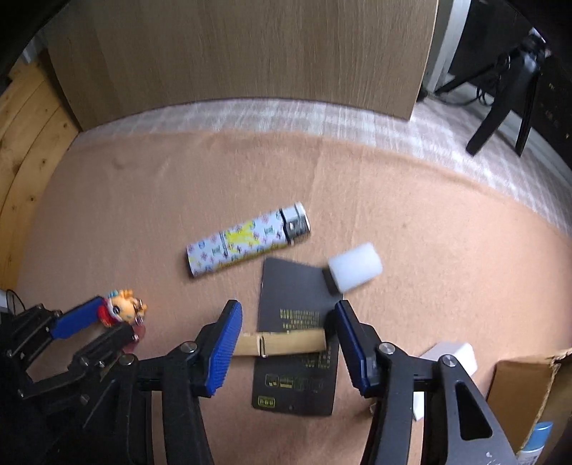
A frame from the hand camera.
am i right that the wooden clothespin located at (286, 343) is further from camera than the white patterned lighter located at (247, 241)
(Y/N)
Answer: N
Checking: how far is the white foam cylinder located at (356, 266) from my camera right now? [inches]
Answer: about 4.9 in
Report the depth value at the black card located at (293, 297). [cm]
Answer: about 13.2 cm
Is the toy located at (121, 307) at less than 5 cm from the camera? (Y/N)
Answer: N
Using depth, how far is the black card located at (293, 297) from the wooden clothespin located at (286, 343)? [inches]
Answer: about 1.2 in
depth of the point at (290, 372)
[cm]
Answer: about 11.8 cm
